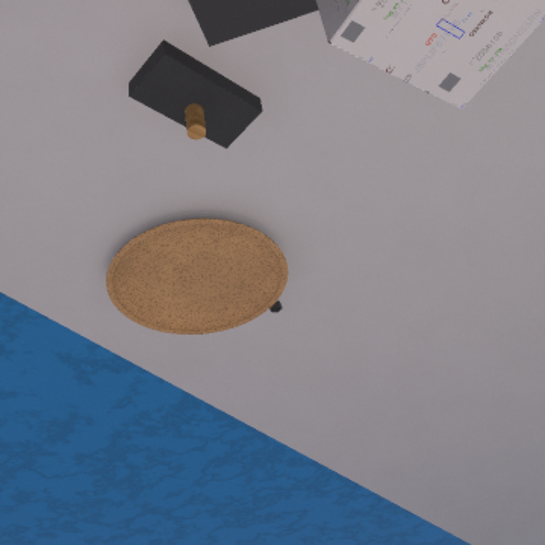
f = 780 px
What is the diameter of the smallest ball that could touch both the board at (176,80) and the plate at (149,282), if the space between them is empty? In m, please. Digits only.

0.068

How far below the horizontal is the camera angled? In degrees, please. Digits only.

39

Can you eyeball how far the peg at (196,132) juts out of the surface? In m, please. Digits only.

0.020

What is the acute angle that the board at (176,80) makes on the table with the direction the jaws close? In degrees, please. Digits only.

45

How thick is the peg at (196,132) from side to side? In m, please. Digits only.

0.011

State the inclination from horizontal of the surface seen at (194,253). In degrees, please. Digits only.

0

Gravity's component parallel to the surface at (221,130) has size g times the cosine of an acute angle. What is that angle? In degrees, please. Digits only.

90

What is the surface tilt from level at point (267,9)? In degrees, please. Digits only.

0

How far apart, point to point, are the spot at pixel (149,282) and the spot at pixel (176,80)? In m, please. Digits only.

0.197

